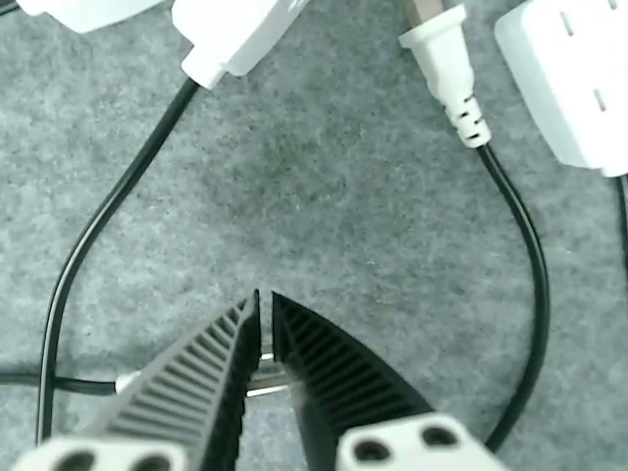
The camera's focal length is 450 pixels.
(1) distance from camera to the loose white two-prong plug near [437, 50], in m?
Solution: Around 0.105 m
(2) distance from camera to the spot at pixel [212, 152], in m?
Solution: Around 0.120 m
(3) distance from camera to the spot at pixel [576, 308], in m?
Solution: Around 0.125 m
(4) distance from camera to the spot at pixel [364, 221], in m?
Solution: Around 0.121 m
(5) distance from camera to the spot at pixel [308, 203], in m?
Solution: Around 0.120 m
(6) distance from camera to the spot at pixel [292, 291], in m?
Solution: Around 0.127 m
